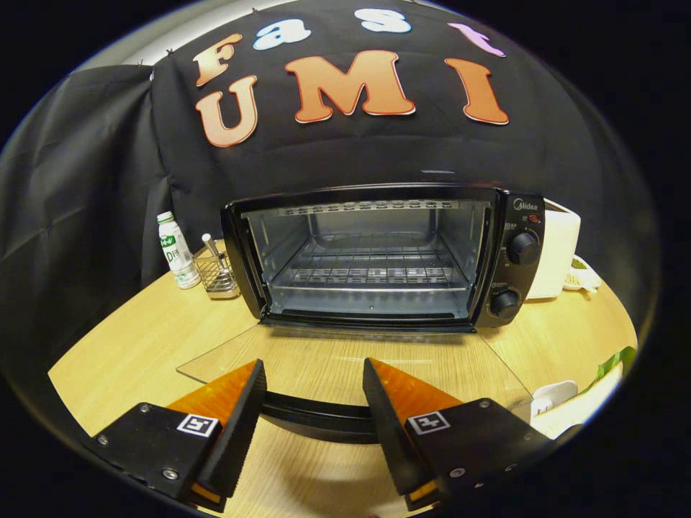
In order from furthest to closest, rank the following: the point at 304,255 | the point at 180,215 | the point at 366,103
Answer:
1. the point at 180,215
2. the point at 366,103
3. the point at 304,255

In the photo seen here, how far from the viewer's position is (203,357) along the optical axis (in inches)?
9.52

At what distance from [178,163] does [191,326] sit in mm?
797

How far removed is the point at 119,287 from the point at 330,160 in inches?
37.26

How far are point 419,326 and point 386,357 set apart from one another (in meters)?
0.053

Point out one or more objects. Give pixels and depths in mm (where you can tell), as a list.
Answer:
- white appliance (553, 249)
- black toaster oven (384, 255): 383 mm
- small dish (583, 273)
- white bottle (176, 251): 375 mm
- small wire basket (219, 275)

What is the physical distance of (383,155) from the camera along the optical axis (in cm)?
58.0

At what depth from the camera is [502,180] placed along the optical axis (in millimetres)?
525

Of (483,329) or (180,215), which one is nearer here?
(483,329)

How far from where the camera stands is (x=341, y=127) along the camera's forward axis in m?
0.561

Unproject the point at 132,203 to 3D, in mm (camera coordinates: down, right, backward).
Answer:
(-268, -807, -608)

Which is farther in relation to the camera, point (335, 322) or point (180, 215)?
point (180, 215)

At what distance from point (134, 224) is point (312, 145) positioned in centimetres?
75.5

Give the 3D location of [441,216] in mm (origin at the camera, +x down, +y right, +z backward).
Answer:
(-83, 166, -377)

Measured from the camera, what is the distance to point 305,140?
597 millimetres

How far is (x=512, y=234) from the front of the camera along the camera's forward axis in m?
0.174

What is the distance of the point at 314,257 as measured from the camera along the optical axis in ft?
1.293

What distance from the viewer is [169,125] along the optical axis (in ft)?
1.942
